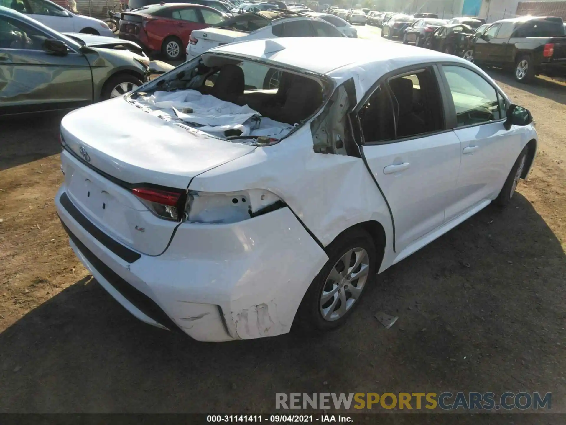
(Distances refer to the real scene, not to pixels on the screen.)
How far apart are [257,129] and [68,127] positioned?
1076 mm

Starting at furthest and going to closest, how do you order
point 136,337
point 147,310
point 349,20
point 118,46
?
point 349,20 → point 118,46 → point 136,337 → point 147,310

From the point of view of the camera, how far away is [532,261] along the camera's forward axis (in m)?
3.62

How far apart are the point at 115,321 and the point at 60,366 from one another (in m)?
0.41

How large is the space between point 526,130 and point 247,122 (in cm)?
295

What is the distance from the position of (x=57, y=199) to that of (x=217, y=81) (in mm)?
1424

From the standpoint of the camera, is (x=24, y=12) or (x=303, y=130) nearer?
(x=303, y=130)

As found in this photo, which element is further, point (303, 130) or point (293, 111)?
point (293, 111)

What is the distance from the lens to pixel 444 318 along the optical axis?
2936 mm

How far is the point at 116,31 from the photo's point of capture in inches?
619

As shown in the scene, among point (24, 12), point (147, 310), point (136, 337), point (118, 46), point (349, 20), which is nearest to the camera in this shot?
point (147, 310)

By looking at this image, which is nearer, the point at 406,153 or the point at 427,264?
the point at 406,153

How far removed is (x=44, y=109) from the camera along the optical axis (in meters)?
5.66

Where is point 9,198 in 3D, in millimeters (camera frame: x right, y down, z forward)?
(-2600, -130, 4082)

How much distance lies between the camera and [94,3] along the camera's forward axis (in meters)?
20.7

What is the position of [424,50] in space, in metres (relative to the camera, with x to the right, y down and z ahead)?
(1.06, -1.21, 3.22)

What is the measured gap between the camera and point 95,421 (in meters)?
2.10

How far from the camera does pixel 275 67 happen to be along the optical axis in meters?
2.68

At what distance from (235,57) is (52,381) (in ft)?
7.49

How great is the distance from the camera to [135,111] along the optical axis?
2.63 meters

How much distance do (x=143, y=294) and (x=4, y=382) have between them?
99cm

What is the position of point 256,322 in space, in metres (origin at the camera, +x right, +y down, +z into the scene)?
(-0.13, 0.53, 2.08)

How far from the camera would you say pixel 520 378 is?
2.48m
